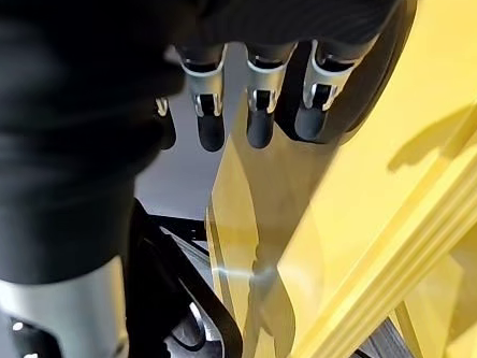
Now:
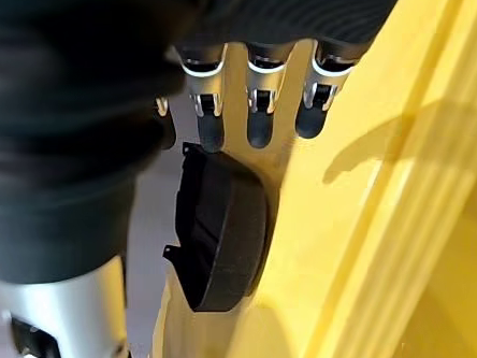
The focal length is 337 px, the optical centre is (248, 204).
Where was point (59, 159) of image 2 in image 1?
on the gripper
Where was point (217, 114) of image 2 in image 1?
on the gripper
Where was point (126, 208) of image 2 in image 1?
on the gripper
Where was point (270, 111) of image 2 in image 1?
on the gripper
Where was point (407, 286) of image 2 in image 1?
out of view
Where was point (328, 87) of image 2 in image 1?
on the gripper
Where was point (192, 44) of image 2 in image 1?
on the gripper
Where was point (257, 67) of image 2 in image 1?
on the gripper
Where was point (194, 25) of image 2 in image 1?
on the gripper
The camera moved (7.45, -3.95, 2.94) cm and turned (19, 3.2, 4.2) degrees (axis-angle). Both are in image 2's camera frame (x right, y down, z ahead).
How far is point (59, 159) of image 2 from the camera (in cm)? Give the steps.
Same point in image 1: it moves with the camera, so can't triangulate
Estimated depth ≈ 5.1 cm
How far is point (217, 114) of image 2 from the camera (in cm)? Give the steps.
Same point in image 1: it moves with the camera, so can't triangulate
Estimated depth ≈ 15.9 cm
